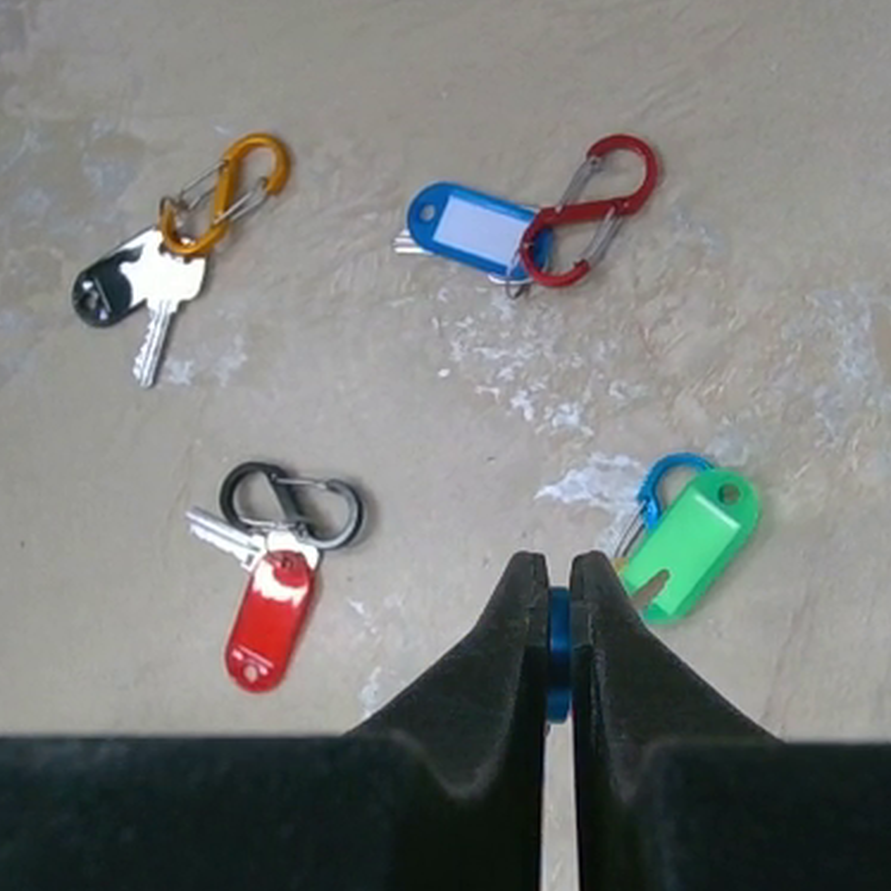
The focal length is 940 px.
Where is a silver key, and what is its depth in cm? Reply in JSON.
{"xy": [167, 277], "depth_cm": 31.7}
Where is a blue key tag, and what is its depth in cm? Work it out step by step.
Pixel: (465, 225)
Opposite edges: (461, 264), (485, 194)
Apparent size = sqrt((485 - 461)**2 + (264 - 194)**2) = 74 px
Actual size ~ 2.2 cm
Depth = focal length * actual size / apparent size = 940 * 2.2 / 74 = 27.9 cm
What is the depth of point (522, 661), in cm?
9.7
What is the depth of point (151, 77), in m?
0.327
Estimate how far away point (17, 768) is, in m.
0.034
